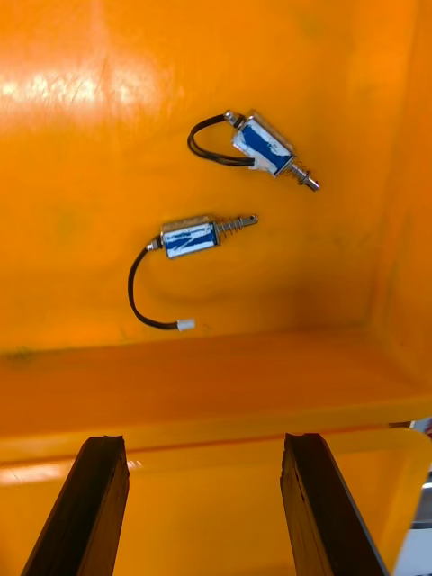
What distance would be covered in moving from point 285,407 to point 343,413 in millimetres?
30

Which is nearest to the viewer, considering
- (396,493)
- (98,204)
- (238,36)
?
(238,36)

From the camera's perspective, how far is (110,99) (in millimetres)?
169

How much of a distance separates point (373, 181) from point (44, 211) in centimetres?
18.2

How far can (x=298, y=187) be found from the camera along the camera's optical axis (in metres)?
0.196

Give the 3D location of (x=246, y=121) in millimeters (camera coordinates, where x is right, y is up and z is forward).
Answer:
(18, 74, 165)

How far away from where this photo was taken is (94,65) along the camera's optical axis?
163mm

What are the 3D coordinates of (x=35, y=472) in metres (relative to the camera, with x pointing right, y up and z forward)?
(-0.085, -0.096, 0.173)

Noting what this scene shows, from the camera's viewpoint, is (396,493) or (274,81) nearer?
(274,81)

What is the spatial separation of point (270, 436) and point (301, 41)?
0.642 ft

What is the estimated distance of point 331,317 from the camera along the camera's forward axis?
231 millimetres

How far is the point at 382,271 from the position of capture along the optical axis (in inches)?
8.51

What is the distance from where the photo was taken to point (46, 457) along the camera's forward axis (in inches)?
6.82

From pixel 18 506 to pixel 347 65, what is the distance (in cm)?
36.7

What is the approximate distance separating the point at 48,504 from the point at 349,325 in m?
0.265

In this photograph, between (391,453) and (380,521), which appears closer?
(391,453)

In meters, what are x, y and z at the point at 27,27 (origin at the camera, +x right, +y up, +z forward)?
(-0.080, 0.112, 0.155)

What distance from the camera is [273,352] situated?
0.216 metres

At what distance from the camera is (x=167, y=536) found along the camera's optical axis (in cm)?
30.3

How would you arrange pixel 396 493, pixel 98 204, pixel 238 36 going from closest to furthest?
pixel 238 36 < pixel 98 204 < pixel 396 493

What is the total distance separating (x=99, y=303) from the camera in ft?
0.693

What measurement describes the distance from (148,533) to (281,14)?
375 mm

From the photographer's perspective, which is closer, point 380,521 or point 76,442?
point 76,442
